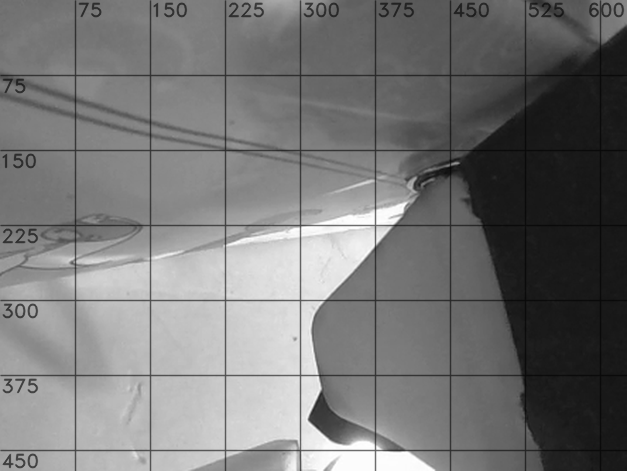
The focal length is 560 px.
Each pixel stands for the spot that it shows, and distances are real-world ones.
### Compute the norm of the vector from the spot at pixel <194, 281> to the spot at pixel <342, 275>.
4.6cm

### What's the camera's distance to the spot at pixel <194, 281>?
11.6cm

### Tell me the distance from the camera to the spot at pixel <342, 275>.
14.8cm

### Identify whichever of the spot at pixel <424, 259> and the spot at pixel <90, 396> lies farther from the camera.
The spot at pixel <90, 396>

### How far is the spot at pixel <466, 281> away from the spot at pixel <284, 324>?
7.8cm

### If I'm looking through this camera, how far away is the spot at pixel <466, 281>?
5.6cm

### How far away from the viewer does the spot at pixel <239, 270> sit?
12.5cm

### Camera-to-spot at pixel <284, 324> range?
13.0cm

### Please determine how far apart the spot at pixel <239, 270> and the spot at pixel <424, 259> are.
7.1cm

